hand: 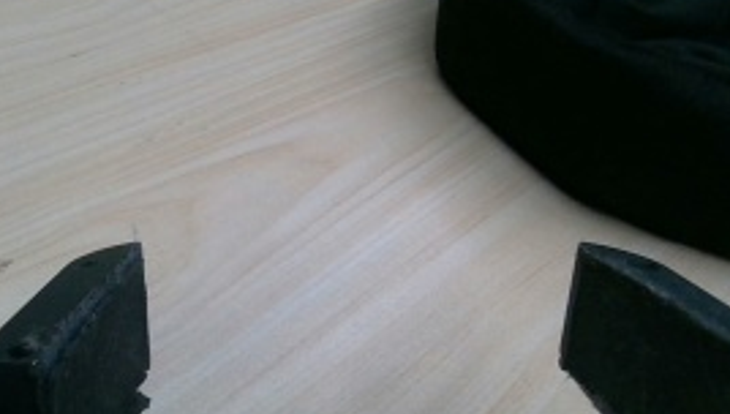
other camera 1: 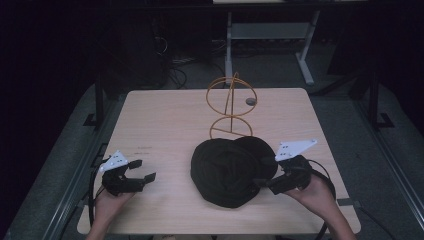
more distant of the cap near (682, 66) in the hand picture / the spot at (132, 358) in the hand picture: The cap near (682, 66) in the hand picture
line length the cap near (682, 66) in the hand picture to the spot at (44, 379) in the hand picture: 20 cm
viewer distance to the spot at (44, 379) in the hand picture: 6 cm
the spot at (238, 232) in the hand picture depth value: 19 cm
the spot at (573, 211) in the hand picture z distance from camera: 23 cm
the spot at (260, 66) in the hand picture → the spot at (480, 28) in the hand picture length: 9 cm
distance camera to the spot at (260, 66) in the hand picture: 25 cm
